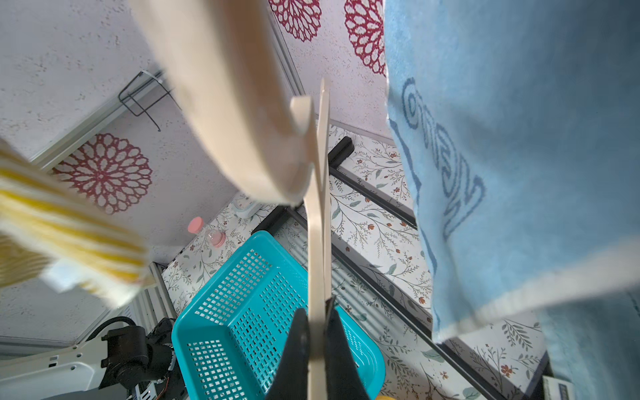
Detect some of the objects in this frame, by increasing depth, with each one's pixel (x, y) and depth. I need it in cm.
- teal plastic basket: [228, 343]; 49.8 cm
- clear plastic container: [244, 207]; 68.6 cm

